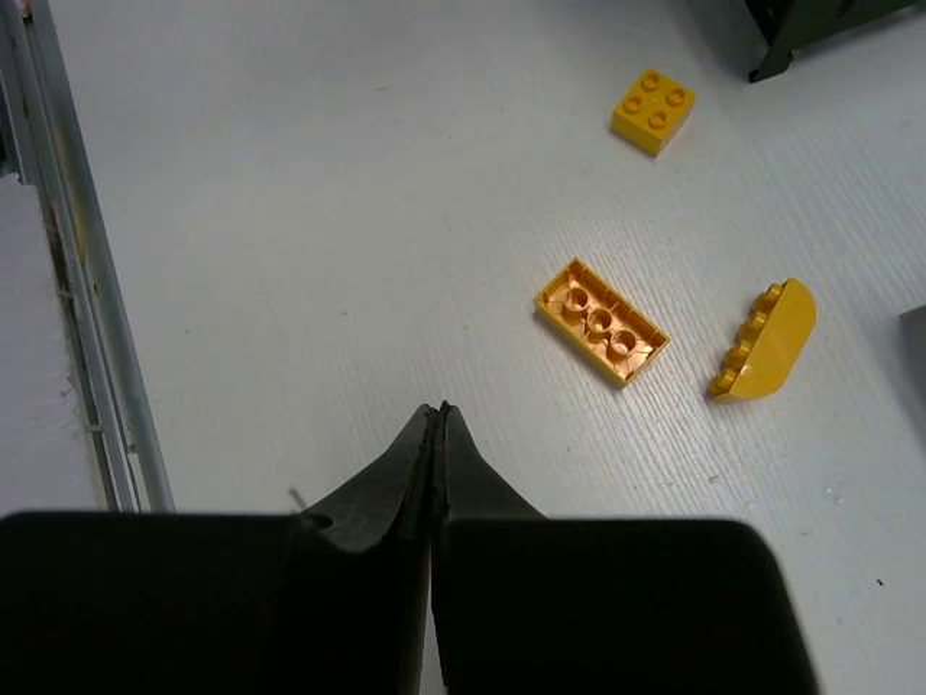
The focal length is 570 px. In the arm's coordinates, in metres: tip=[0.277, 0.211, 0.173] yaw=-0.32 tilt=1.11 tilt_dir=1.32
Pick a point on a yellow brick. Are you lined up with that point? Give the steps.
Yellow brick: pixel (654, 109)
Going straight down, the gripper lands at: (494, 450)
Error right in the picture ≈ 0.090 m
Error up in the picture ≈ 0.179 m
Picture right, in the arm's axes = (cos(yaw), sin(yaw)) = (cos(-0.32), sin(-0.32)) = (0.949, -0.315)
Picture up, in the arm's axes = (-sin(yaw), cos(yaw)) = (0.315, 0.949)
Move = error right × picture right + error up × picture up = 0.090 × (0.949, -0.315) + 0.179 × (0.315, 0.949) = (0.142, 0.142) m
Goal = tip + move = (0.277, 0.211) + (0.142, 0.142) = (0.419, 0.353) m
Distance to move = √(0.142² + 0.142²) = 0.201 m
Lined up (within 0.02 m)? 0.201 ≥ 0.02, so no
